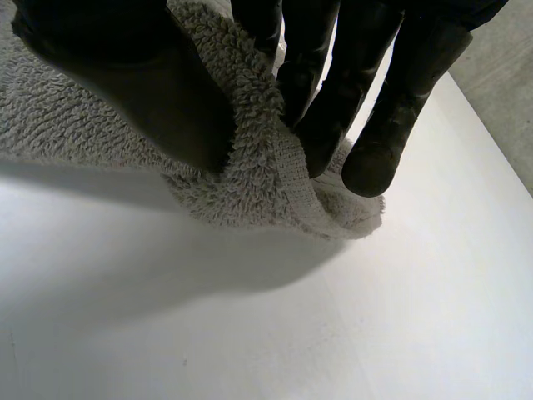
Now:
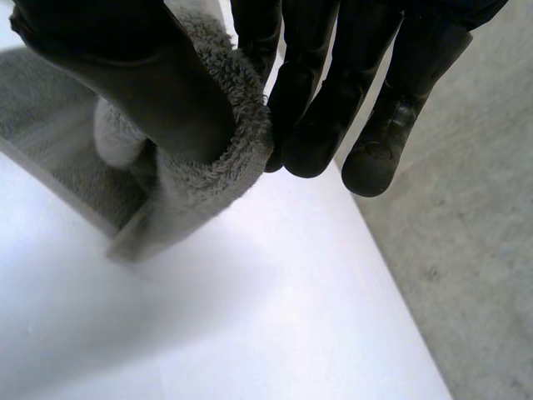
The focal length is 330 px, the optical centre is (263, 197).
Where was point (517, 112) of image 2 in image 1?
out of view
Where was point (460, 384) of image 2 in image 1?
out of view
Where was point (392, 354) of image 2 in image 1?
[531, 257]
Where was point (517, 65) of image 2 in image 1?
out of view
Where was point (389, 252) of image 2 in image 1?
[514, 150]
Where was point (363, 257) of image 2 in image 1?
[484, 155]
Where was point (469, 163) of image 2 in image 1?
out of view
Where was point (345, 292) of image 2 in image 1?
[470, 189]
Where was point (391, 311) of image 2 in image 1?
[523, 213]
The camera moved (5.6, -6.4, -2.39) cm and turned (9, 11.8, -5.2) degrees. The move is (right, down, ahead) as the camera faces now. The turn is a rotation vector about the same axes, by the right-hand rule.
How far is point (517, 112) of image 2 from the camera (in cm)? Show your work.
In image 1: out of view, so can't triangulate
Depth by eye ≈ 55.5 cm
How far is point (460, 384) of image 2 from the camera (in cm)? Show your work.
In image 1: out of view, so can't triangulate
Depth by eye ≈ 57.8 cm
